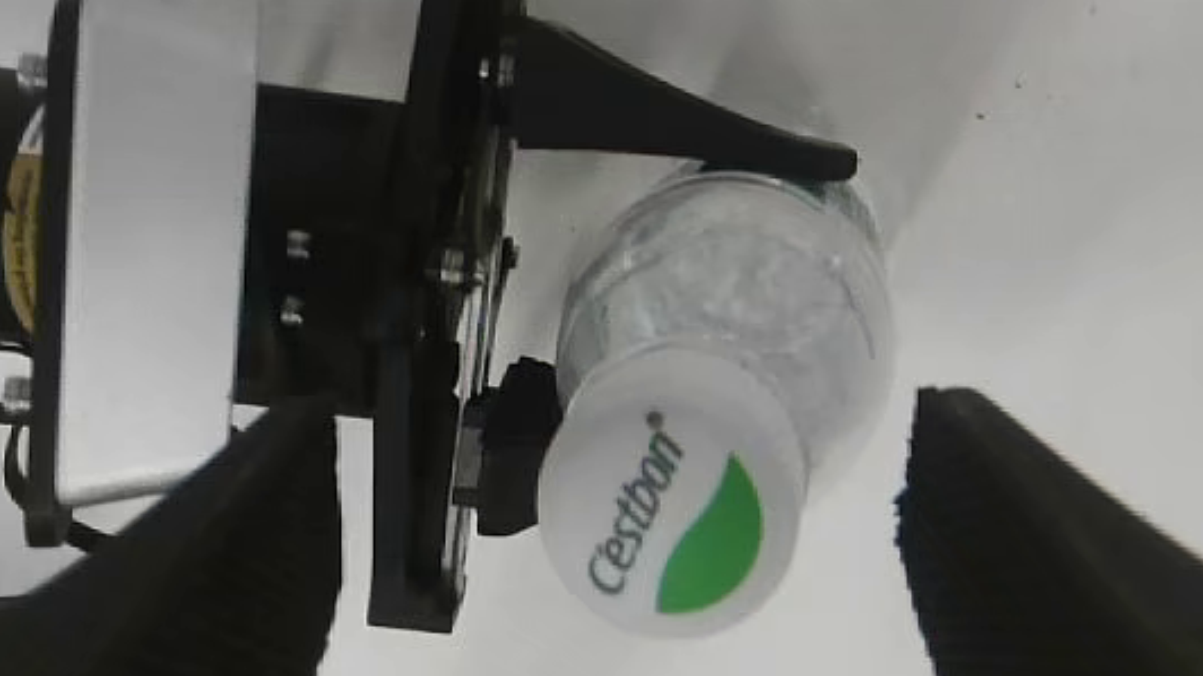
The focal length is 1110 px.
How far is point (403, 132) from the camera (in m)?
0.212
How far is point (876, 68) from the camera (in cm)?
28.4
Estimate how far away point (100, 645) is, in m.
0.074
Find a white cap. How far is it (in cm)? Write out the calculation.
Pixel: (672, 478)
Opposite edges: (644, 631), (700, 351)
Size in pixels = sqrt((700 - 644)^2 + (631 - 351)^2) = 286 px
Real size ≈ 3.3 cm
Depth = focal length * real size / size in pixels = 1110 * 3.3 / 286 = 12.8 cm
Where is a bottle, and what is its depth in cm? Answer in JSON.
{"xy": [724, 356], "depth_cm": 13.1}
